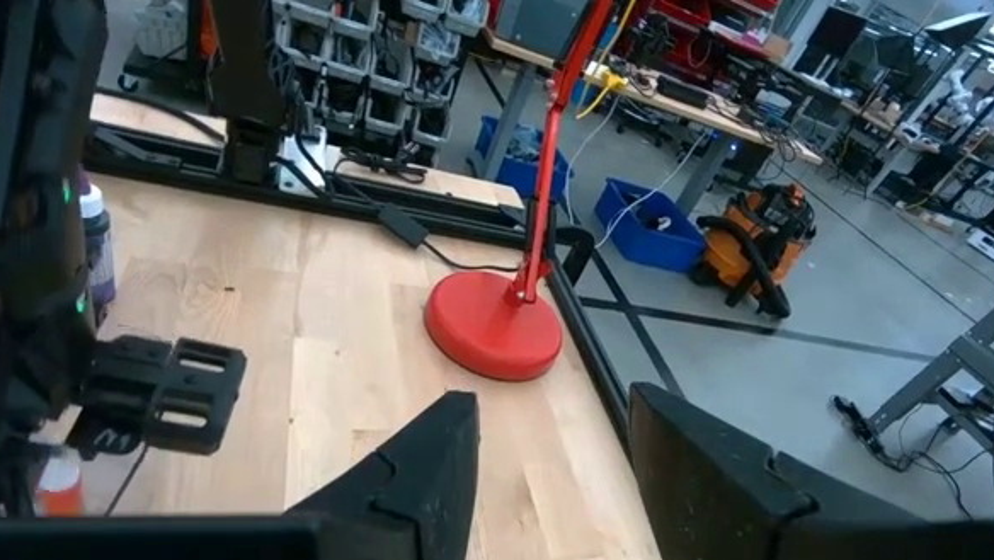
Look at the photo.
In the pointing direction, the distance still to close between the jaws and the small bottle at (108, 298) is 0.303 m.
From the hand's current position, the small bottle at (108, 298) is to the left.
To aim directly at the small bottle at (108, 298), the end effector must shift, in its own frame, down.
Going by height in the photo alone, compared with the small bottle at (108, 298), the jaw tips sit lower.
